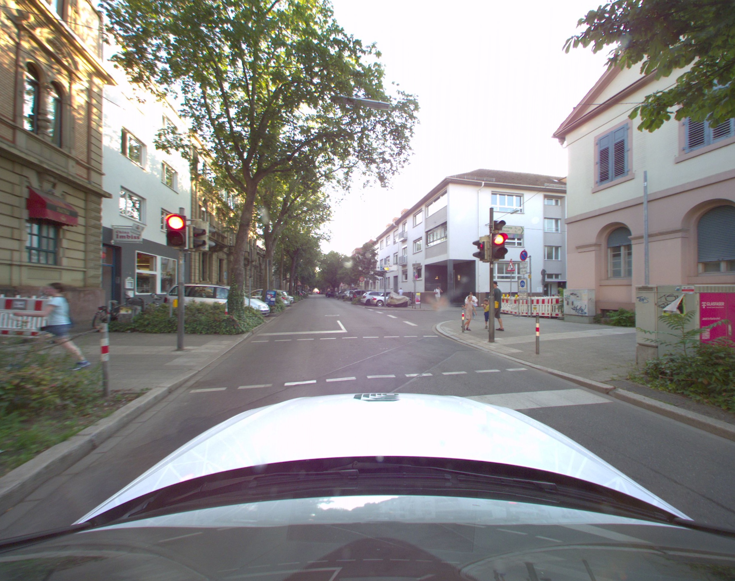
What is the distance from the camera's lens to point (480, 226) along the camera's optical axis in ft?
78.1

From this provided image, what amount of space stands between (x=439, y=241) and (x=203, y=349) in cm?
2216

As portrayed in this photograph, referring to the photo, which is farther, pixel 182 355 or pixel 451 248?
pixel 451 248

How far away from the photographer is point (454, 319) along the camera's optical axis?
44.3ft

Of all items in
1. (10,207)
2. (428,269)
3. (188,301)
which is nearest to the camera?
(10,207)

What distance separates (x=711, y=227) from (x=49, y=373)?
49.5 ft

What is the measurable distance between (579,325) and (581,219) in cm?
469

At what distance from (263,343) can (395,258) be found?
33.3m

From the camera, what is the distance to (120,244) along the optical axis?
12.7m

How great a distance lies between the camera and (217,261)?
82.6 feet

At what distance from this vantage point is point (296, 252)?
113 feet

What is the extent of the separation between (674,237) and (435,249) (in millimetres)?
17871

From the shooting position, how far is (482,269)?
2401cm

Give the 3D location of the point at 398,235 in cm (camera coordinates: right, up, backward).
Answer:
(355, 725, -3760)

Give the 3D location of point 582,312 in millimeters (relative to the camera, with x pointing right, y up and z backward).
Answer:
(8691, -959, -11399)

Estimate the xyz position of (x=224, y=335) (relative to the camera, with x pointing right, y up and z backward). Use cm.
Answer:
(-474, -148, -881)

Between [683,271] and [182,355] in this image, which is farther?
[683,271]

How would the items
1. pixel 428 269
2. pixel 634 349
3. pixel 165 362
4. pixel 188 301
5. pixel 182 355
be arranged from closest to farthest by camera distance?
pixel 634 349
pixel 165 362
pixel 182 355
pixel 188 301
pixel 428 269

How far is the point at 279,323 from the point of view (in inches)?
505

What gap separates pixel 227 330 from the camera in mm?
8976

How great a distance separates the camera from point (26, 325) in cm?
352

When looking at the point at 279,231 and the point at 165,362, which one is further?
the point at 279,231

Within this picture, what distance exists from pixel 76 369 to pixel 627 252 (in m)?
15.8
